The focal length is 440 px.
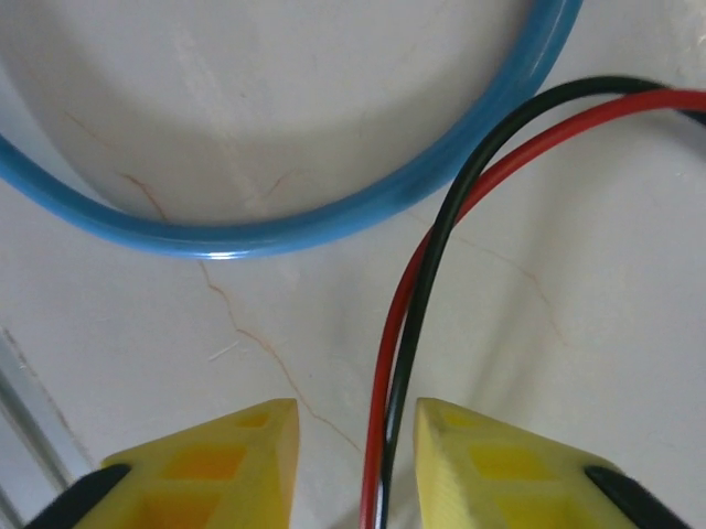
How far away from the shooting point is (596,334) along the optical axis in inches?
3.98

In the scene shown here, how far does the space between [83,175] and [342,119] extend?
68 millimetres

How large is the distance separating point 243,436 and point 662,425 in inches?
3.93

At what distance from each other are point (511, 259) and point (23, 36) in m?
0.13

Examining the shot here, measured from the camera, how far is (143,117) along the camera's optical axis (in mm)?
103

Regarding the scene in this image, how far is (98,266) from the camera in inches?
4.58

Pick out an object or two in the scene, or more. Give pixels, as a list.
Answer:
- red-and-black cables (397,330)

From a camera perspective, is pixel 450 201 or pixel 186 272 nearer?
pixel 450 201

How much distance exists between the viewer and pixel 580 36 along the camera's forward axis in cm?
8.5

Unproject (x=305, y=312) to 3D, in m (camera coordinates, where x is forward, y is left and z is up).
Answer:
(0.111, 0.012, -0.012)

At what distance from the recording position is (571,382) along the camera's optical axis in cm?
10.5

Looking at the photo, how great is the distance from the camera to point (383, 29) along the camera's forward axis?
89 mm

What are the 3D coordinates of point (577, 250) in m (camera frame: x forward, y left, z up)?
(0.096, -0.051, 0.003)

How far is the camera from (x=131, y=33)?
9.8 cm

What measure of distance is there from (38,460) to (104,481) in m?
0.11

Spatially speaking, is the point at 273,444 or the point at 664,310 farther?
the point at 664,310

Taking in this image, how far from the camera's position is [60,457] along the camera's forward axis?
0.14 m

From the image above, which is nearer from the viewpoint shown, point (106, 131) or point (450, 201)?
point (450, 201)
